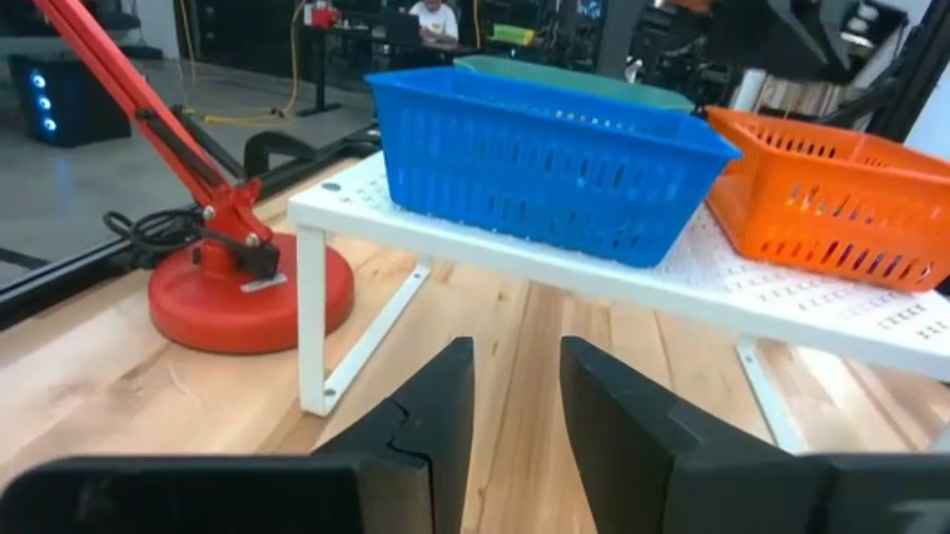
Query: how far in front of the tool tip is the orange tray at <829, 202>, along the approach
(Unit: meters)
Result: That'd be 0.119m.
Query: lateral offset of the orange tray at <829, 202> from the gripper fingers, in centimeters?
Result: 14.9cm to the right.
